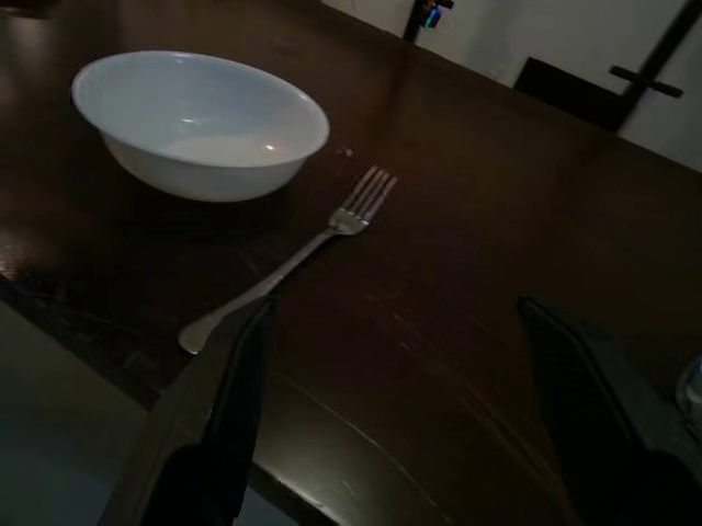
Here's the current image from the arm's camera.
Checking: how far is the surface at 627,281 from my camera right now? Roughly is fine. Looks like 35 cm.
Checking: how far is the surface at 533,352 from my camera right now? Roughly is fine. Looks like 10 cm.
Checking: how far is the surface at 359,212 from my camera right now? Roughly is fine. Looks like 31 cm.
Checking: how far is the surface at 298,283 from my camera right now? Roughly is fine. Looks like 25 cm.
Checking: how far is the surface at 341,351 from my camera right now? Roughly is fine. Looks like 22 cm.
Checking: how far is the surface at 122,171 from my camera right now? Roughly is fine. Looks like 27 cm.
